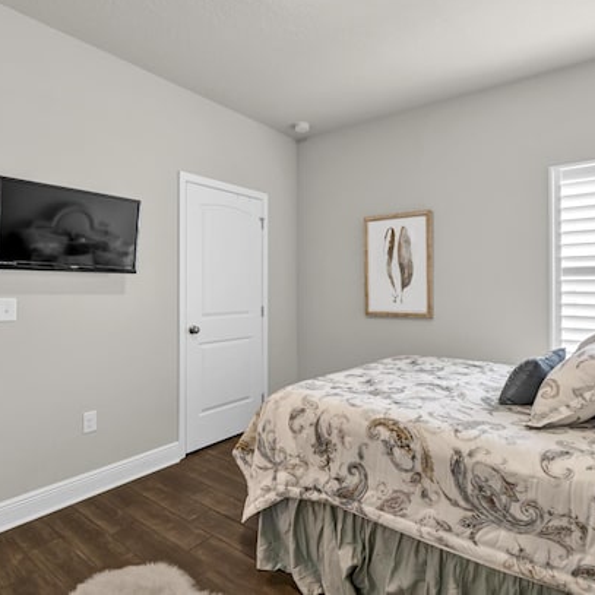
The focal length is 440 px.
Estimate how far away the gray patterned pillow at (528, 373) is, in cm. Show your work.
Opposite edges: (499, 403), (565, 348)
Physical span ≈ 37.0 cm
Span in the image = sqrt((565 - 499)^2 + (403 - 348)^2) = 86 px
Distance = focal length * physical span / span in the image = 440 * 37.0 / 86 = 189.3 cm
